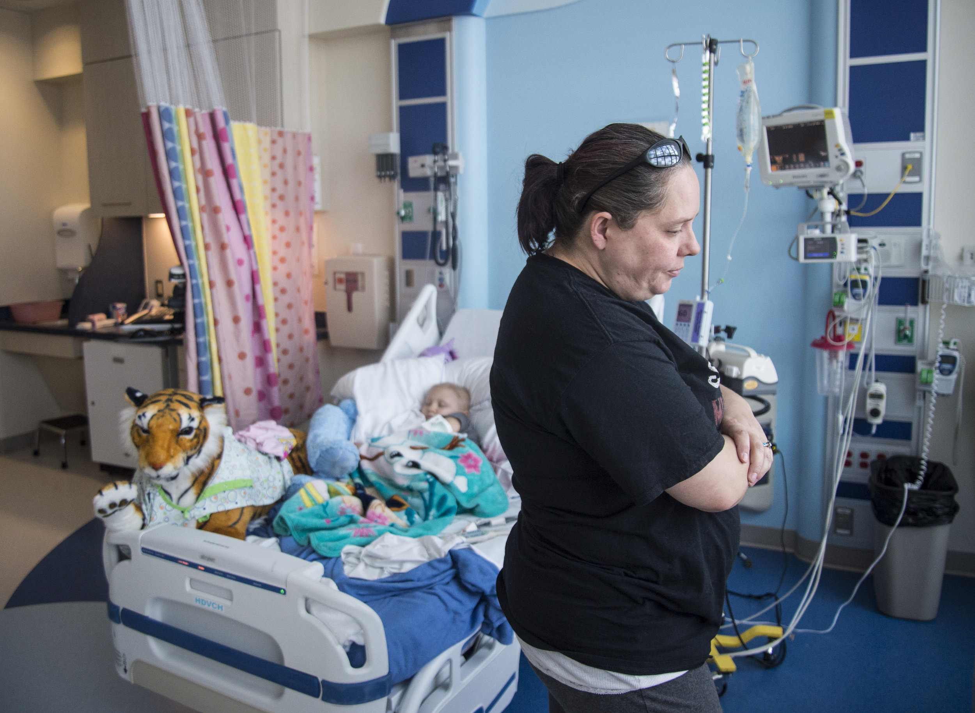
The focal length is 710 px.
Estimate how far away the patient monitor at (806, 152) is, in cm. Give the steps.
Edge pixels: (758, 152), (852, 152)
True span ≈ 32.3 cm
Span in the image = 852 − 758 = 94 px
Distance = focal length × true span / span in the image = 710 × 32.3 / 94 = 244.0 cm
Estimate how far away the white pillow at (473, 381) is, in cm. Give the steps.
Edge pixels: (442, 380), (489, 380)
True span ≈ 20.5 cm
Span in the image = 489 − 442 = 47 px
Distance = focal length × true span / span in the image = 710 × 20.5 / 47 = 309.7 cm
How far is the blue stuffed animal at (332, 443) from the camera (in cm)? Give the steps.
Edge pixels: (329, 403), (333, 478)
True span ≈ 26.8 cm
Span in the image = √((333 − 329)² + (478 − 403)²) = 75 px
Distance = focal length × true span / span in the image = 710 × 26.8 / 75 = 253.7 cm
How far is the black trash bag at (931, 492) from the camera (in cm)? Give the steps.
Edge pixels: (869, 488), (958, 488)
True span ≈ 32.7 cm
Span in the image = 958 − 869 = 89 px
Distance = focal length × true span / span in the image = 710 × 32.7 / 89 = 260.9 cm
